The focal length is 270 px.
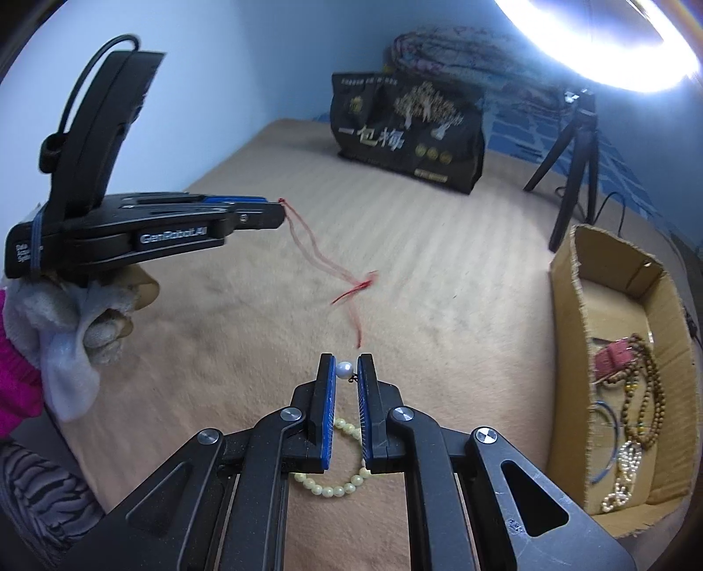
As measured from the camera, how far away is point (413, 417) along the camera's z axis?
76mm

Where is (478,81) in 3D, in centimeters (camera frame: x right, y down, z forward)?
(48.3, -76.9, 67.4)

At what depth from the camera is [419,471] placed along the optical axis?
0.054m

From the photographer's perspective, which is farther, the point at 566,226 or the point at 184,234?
the point at 566,226

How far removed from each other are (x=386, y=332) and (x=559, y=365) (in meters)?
0.152

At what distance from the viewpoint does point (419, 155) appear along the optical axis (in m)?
0.324

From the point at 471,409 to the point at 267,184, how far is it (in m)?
0.394

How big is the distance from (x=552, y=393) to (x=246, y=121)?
0.685m

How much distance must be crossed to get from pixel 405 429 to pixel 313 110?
31.53 inches

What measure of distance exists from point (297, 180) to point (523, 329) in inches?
13.84

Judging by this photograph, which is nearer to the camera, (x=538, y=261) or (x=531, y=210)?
(x=538, y=261)

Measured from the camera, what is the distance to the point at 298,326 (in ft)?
0.741

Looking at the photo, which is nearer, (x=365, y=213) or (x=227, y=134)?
(x=365, y=213)

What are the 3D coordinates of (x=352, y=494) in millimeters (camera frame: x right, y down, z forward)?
(4, 133, 141)

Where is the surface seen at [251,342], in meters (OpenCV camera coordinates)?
(-0.082, 0.044, 0.221)

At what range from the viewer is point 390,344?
0.206 metres

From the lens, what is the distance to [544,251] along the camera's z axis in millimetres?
247

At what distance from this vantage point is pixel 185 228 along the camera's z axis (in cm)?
9.7

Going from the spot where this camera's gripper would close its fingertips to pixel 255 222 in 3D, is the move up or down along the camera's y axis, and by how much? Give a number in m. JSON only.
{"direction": "up", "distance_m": 0.081}

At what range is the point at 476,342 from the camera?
0.197 m

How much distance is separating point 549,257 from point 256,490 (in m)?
0.329

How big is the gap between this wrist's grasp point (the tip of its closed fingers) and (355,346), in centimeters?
8.0

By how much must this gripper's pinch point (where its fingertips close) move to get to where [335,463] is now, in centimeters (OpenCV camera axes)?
(-0.8, 7.9, 2.7)

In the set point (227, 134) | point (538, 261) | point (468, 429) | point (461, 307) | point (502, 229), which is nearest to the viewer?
point (468, 429)

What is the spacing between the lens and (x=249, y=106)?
472mm

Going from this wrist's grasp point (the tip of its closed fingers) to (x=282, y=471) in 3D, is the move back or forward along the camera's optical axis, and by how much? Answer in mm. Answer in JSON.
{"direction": "back", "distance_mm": 67}

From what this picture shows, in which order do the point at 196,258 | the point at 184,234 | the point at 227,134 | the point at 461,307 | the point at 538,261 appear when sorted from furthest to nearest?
1. the point at 227,134
2. the point at 196,258
3. the point at 538,261
4. the point at 461,307
5. the point at 184,234
